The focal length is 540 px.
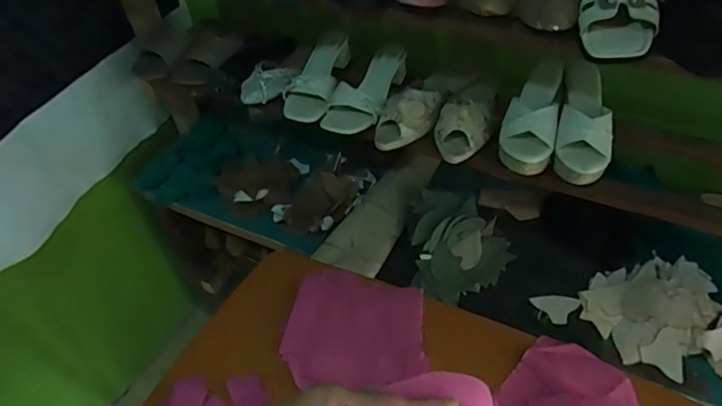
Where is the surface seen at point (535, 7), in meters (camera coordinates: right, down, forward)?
(0.223, -0.249, 0.690)

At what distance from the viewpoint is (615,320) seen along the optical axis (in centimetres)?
93.0

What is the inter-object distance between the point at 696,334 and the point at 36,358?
4.523ft

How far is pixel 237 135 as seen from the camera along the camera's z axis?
131.4 centimetres

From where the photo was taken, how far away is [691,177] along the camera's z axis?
1102 mm

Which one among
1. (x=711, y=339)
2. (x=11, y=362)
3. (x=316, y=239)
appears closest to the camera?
(x=711, y=339)

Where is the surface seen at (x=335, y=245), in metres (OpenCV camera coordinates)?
(-0.050, 0.080, 1.029)

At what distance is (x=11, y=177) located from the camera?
104.9 cm

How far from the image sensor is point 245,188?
1138 millimetres

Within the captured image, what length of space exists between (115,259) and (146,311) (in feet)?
0.765

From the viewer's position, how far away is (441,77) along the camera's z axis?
101.3 cm

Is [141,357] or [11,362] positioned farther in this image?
[141,357]

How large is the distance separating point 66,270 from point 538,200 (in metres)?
1.054

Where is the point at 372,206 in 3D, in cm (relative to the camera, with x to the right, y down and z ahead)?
(2.3, 0.7, 106.7)

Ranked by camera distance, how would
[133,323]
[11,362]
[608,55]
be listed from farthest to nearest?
[133,323] → [11,362] → [608,55]

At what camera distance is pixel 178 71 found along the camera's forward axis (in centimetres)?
106.7

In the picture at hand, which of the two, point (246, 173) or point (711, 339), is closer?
point (711, 339)

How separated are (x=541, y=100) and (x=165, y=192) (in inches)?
32.40

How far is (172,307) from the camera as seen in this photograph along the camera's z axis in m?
1.570

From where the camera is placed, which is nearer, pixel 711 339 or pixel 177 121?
pixel 711 339

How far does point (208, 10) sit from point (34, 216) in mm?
622

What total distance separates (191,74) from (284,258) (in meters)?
0.427

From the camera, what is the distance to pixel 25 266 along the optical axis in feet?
3.734
